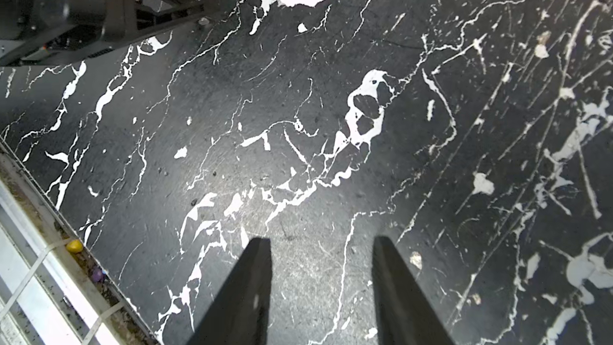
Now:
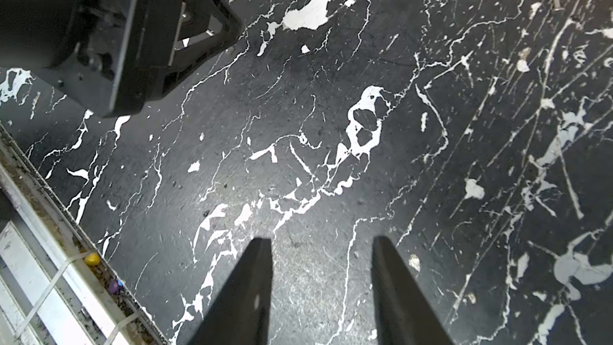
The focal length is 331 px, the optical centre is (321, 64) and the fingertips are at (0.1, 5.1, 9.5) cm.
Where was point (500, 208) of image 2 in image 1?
[511, 205]
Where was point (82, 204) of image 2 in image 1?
[62, 190]
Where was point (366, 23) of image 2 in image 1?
[369, 1]
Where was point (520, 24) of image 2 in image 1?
[540, 5]
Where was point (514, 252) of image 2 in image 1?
[524, 252]
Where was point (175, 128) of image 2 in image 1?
[161, 110]
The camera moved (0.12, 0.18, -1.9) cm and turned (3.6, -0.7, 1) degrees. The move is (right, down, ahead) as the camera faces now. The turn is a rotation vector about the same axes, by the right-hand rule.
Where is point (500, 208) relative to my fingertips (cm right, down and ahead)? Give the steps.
Match in image 1: (511, 205)
Lens distortion: small
Without the rotation = (511, 205) rotated by (-3.6, 0.7, -1) degrees = (525, 228)
Disparity in x = 525 - 500 = 25 px
Pixels from centre = 525 - 321 = 204 px
Depth = (focal length * move right - pixels from centre * move ahead) / disparity = (331 * 0.12 - 204 * (-1.9)) / 25 = (39.72 - (-387.6)) / 25 = 427.32 / 25 = 17.1 cm
Right of the camera: about 9.3 cm
Down from the camera: about 6.9 cm
From the fingertips = (right, down, depth) - fingertips = (9.3, 6.9, 17.1) - (0.1, 5.1, 9.5) = (9.2, 1.8, 7.6) cm
Is that point where the fingertips would close? no
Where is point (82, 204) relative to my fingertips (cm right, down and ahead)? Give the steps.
Match in image 1: (62, 190)
Lens distortion: small
Without the rotation = (62, 190) rotated by (-3.6, 0.7, -1) degrees = (64, 218)
Disparity in x = 64 - 82 = -18 px
Pixels from centre = 64 - 321 = -257 px
Depth = (focal length * move right - pixels from centre * move ahead) / disparity = (331 * 0.12 - (-257) * (-1.9)) / (-18) = (39.72 - 488.3) / (-18) = -448.58 / (-18) = 24.9 cm
Right of the camera: about -18.0 cm
Down from the camera: about 9.9 cm
From the fingertips = (right, down, depth) - fingertips = (-18.0, 9.9, 24.9) - (0.1, 5.1, 9.5) = (-18.1, 4.8, 15.4) cm
Is that point where the fingertips would close? no
